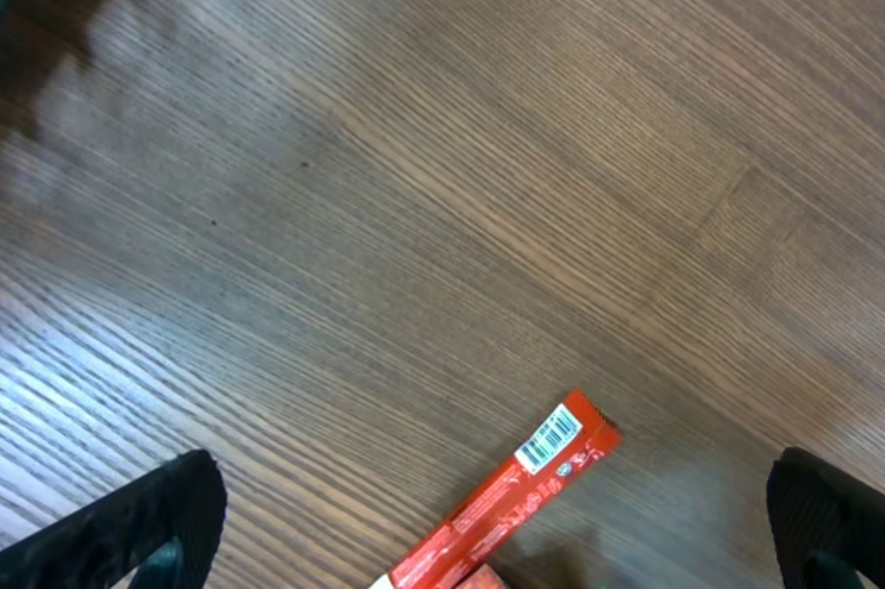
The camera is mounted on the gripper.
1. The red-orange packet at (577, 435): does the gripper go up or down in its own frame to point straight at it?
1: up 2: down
2
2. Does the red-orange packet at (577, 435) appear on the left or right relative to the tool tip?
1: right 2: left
1
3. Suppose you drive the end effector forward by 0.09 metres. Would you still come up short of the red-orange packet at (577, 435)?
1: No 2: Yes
2
